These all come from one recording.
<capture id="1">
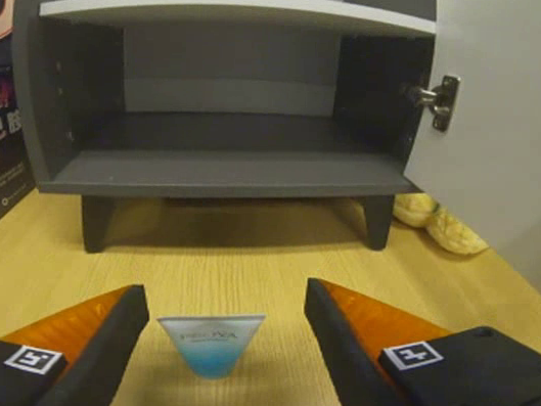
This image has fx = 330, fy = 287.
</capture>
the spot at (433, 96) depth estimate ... 0.29 m.
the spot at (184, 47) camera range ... 0.47 m.
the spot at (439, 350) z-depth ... 0.08 m.
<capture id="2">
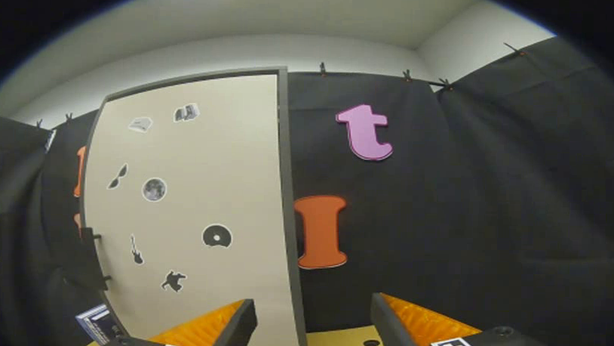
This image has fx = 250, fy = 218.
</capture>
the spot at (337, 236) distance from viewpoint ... 0.87 m.
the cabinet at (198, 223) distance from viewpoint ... 0.38 m.
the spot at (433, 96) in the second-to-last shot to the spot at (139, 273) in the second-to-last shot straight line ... 0.36 m.
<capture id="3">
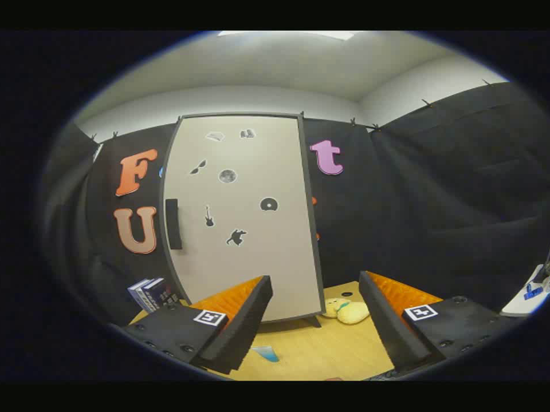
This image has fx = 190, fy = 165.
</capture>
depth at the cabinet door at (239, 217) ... 0.46 m.
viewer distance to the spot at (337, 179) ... 1.09 m.
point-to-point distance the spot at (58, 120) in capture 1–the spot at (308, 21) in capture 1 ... 0.30 m.
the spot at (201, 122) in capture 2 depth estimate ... 0.42 m.
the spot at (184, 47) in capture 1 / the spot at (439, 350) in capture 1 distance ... 0.54 m.
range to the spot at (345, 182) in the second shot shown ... 0.93 m.
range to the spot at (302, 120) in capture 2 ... 0.98 m.
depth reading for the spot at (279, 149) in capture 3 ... 0.51 m.
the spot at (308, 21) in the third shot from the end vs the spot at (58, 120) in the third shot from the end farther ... The spot at (308, 21) in the third shot from the end.
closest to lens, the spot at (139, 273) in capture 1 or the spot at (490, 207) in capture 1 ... The spot at (490, 207) in capture 1.
